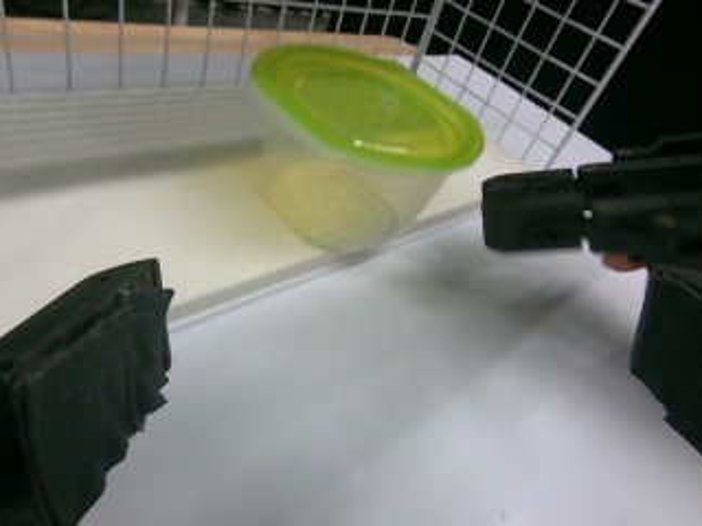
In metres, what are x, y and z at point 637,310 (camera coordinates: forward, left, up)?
(0.300, -0.182, -0.030)

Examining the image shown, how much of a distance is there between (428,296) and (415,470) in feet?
0.309

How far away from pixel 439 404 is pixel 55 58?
29.6cm

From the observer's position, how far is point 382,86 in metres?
0.240

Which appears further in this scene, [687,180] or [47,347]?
[687,180]

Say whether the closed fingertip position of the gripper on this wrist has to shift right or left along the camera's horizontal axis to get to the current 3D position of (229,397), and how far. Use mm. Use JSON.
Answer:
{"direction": "left", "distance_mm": 55}

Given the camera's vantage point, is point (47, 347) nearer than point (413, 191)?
Yes

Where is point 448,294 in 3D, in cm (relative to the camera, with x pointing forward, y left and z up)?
(25.3, -5.2, -1.7)

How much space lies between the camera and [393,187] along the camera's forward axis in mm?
195

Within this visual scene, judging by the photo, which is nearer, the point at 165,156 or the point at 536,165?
the point at 165,156

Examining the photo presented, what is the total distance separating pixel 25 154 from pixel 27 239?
5.5 centimetres

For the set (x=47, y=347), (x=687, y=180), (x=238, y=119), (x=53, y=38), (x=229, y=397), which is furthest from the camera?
(x=53, y=38)

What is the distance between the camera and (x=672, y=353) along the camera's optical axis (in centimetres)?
7.7

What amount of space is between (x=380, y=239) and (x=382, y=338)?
0.047 m

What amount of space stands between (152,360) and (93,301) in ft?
0.050

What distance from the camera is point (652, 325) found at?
0.081m

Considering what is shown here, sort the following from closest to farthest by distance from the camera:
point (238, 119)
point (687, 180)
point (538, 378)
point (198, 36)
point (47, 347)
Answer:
point (47, 347), point (687, 180), point (538, 378), point (238, 119), point (198, 36)

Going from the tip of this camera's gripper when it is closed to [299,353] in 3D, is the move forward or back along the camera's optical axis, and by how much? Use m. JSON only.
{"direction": "forward", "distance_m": 0.082}

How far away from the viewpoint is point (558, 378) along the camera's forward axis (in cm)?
23.3

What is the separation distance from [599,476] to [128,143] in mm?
265

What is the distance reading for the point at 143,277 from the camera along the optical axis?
3.37 inches

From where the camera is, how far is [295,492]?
155mm

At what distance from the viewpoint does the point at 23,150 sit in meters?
0.209

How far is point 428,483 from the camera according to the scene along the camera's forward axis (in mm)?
172

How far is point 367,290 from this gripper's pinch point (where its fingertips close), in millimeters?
122

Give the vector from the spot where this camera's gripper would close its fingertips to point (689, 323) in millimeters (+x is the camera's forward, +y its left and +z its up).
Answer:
(-39, -43, -2)

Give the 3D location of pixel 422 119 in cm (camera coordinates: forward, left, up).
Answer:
(23.3, -3.5, 7.0)
